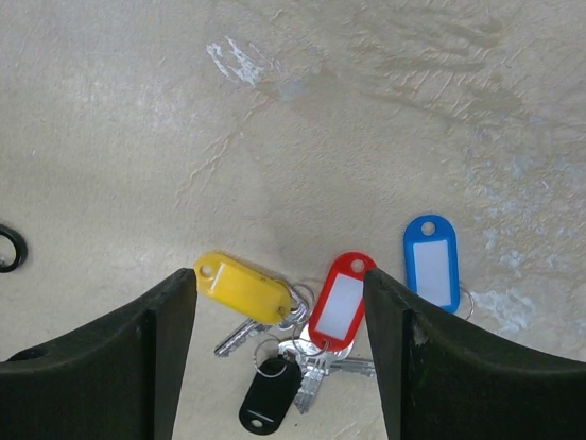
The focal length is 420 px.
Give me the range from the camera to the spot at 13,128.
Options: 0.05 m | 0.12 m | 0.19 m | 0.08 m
0.19 m
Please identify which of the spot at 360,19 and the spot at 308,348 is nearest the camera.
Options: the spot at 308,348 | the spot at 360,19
the spot at 360,19
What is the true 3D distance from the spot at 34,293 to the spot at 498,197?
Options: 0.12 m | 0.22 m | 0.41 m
0.22 m
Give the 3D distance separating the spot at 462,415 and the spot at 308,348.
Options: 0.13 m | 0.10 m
0.13 m
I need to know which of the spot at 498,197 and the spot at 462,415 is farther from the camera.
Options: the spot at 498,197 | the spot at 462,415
the spot at 498,197
